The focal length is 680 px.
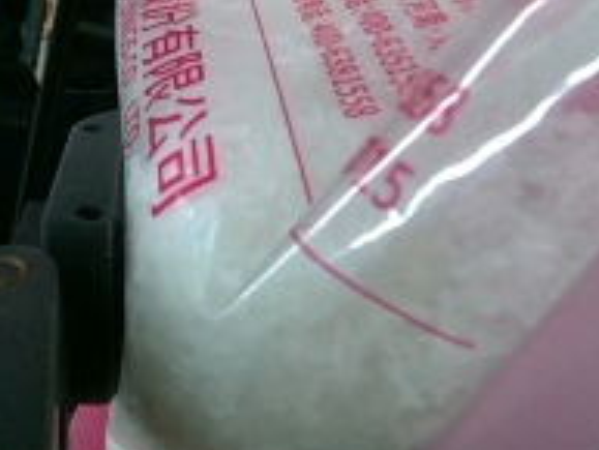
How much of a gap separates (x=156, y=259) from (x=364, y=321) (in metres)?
0.027

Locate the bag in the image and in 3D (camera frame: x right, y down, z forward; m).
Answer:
(451, 184), at (0.013, -0.004, 0.062)

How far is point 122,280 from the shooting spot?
0.085 metres

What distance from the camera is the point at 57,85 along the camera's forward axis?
118.0 centimetres

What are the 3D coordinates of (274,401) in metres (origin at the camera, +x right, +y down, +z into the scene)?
(-0.003, 0.017, 0.069)

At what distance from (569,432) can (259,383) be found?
2.7cm

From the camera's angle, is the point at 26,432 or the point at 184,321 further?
the point at 184,321

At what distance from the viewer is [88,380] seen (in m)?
0.083

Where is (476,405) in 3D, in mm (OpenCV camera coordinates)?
(14, 15, 61)

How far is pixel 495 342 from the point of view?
0.197ft

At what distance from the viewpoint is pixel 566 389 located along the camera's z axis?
5.8 cm

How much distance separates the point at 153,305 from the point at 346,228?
0.026 m

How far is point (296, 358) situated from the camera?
67 mm

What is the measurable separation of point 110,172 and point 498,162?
0.058m

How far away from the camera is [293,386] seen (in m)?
0.068

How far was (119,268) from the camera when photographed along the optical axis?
8.4 centimetres
